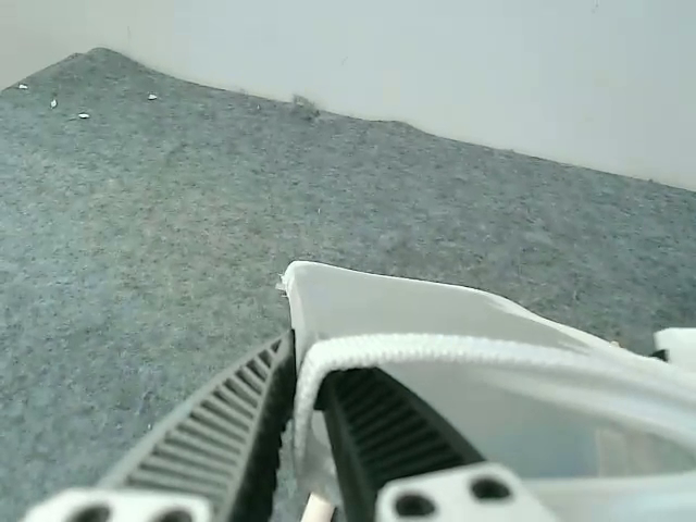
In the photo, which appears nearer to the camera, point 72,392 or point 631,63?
point 72,392

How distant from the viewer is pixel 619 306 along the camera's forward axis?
360 millimetres

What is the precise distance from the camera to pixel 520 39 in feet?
1.450

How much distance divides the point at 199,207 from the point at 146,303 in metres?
0.110

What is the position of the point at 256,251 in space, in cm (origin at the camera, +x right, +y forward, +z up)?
(-7.0, 37.8, 1.1)

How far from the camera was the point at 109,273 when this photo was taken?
340 mm

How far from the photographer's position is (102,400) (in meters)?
0.267

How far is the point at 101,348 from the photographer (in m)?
0.292

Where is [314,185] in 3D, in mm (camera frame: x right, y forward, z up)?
(-29, 447, 73)

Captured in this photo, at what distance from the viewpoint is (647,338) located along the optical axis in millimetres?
339

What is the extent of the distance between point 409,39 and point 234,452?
1.536 ft

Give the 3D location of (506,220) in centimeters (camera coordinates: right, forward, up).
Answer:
(13.8, 42.5, 3.9)

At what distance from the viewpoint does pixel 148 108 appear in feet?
1.664

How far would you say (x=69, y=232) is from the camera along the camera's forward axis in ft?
1.196

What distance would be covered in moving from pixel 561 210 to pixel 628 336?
0.454ft

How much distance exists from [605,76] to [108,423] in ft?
1.551

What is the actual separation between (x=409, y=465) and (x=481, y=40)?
456mm

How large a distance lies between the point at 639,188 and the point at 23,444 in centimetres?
51.8

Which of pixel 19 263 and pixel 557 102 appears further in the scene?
pixel 557 102

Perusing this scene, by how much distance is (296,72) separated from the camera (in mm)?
535
